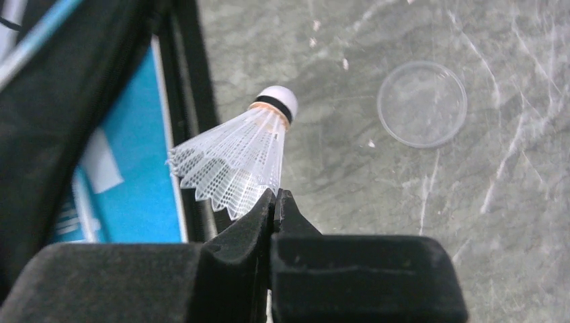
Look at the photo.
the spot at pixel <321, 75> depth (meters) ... 0.23
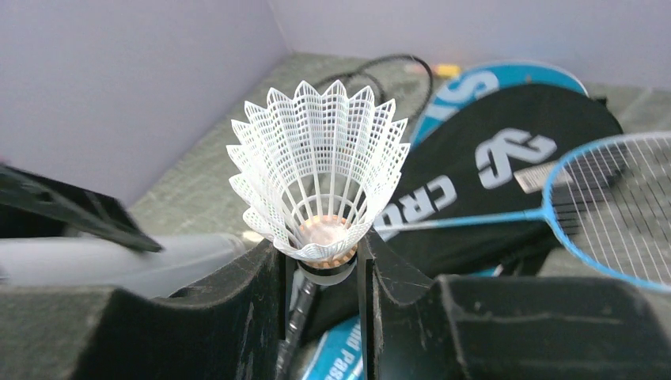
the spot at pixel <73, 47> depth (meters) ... 0.60
